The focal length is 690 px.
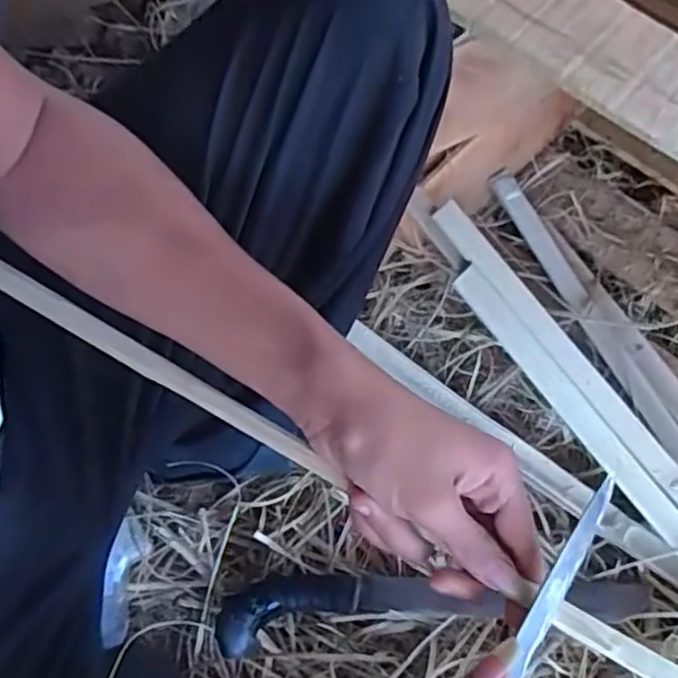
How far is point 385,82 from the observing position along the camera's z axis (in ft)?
1.191

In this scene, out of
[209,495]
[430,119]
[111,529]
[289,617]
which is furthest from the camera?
[209,495]

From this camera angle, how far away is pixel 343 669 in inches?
22.96

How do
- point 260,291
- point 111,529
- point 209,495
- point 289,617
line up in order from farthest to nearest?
1. point 209,495
2. point 289,617
3. point 111,529
4. point 260,291

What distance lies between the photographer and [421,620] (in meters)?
0.587

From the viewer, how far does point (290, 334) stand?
1.077 feet

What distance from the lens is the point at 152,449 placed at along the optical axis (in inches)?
22.73

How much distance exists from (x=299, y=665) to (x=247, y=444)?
20.6 centimetres

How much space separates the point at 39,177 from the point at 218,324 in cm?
11.0

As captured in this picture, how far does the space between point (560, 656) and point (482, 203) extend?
0.454m

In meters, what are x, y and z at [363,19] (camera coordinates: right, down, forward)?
(0.014, -0.146, 0.349)

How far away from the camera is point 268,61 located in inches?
14.73

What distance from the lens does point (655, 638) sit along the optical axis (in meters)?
0.565

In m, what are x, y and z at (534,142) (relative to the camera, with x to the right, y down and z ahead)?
(0.203, -0.194, 0.726)

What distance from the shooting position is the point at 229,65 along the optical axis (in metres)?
0.387

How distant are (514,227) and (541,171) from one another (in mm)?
71

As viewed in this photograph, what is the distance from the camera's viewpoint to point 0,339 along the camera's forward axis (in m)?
0.405

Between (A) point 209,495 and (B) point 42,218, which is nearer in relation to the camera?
(B) point 42,218

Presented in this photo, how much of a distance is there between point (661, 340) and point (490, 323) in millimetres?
182

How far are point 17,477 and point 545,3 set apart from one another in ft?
1.426

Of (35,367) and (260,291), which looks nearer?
(260,291)

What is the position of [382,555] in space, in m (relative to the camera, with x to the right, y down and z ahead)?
(0.043, 0.211, 0.640)
